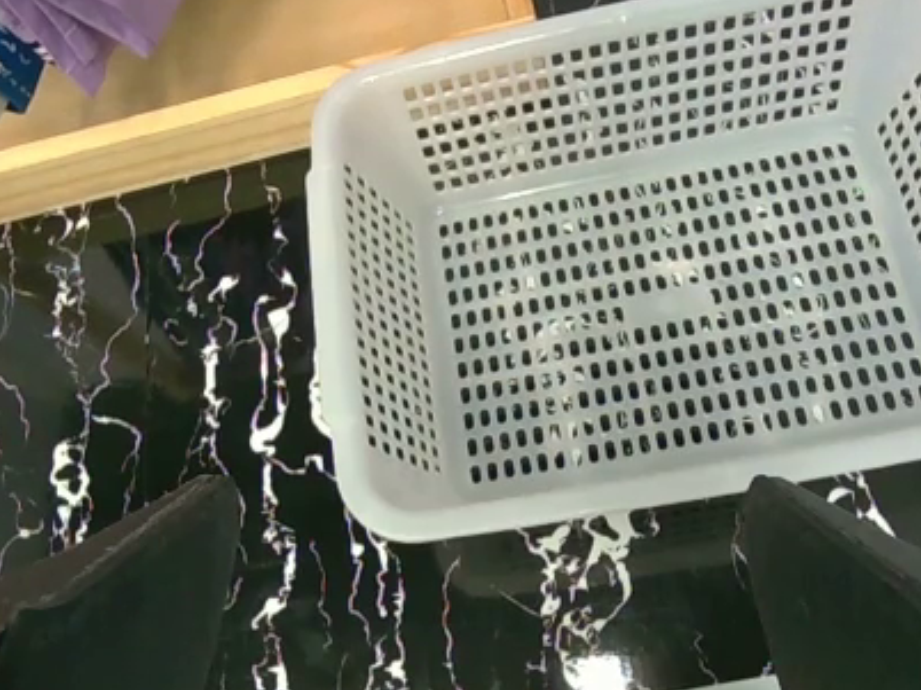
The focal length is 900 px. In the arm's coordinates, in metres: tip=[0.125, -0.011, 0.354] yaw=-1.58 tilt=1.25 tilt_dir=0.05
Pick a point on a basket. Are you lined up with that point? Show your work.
Basket: pixel (674, 246)
Where the gripper would land, going straight down: (603, 658)
Gap right in the picture ≈ 0.053 m
Gap up in the picture ≈ 0.232 m
Picture right, in the arm's axes = (cos(yaw), sin(yaw)) = (cos(-1.58), sin(-1.58)) = (-0.009, -1.000)
Picture up, in the arm's axes = (-sin(yaw), cos(yaw)) = (1.000, -0.009)
Move = gap right × picture right + gap up × picture up = 0.053 × (-0.009, -1.000) + 0.232 × (1.000, -0.009) = (0.232, -0.055) m
New position = tip + move = (0.125, -0.011) + (0.232, -0.055) = (0.357, -0.066) m
Distance to move = √(0.232² + (-0.055)²) = 0.238 m
Lined up (within 0.02 m)? 0.238 ≥ 0.02, so no
